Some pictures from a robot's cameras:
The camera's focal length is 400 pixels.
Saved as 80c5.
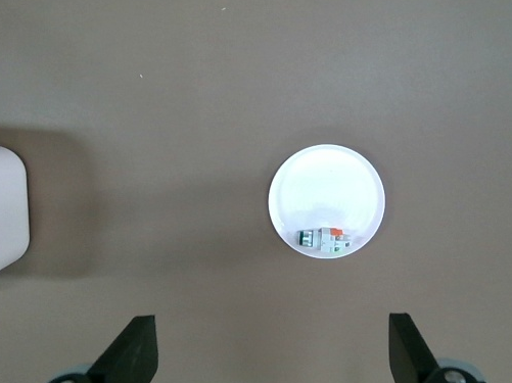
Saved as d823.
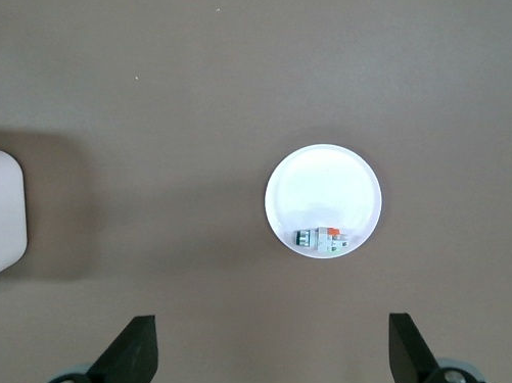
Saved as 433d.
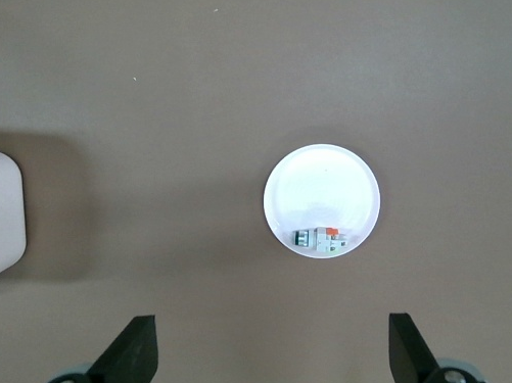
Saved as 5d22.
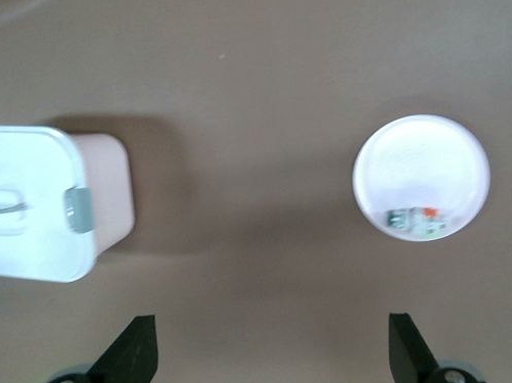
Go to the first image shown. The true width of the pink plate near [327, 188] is 186 millimeters.
